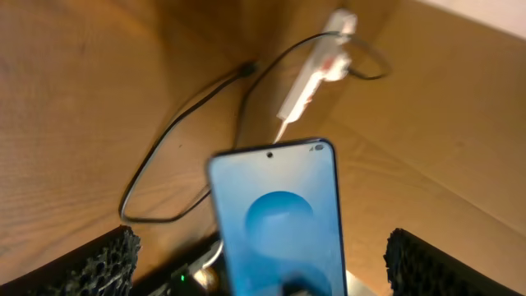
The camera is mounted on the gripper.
> how much distance between gripper fingers and the phone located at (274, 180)
a. 19 mm
b. 39 mm
c. 27 mm
d. 56 mm
d
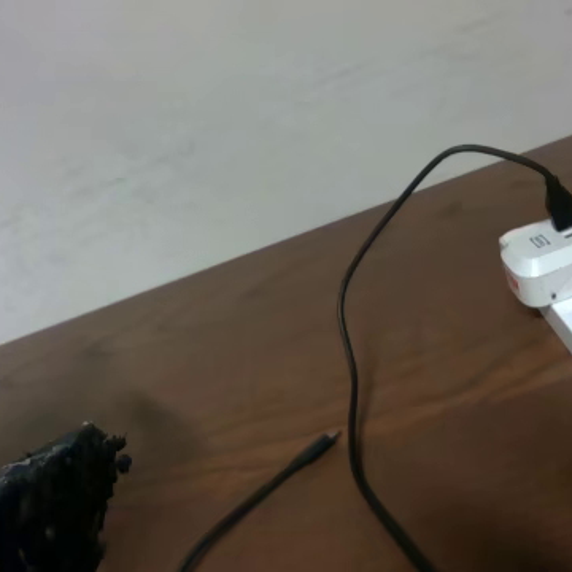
> how much distance between gripper fingers and the white plug located at (556, 261)
a. 274 mm
b. 597 mm
c. 2836 mm
d. 1301 mm
a
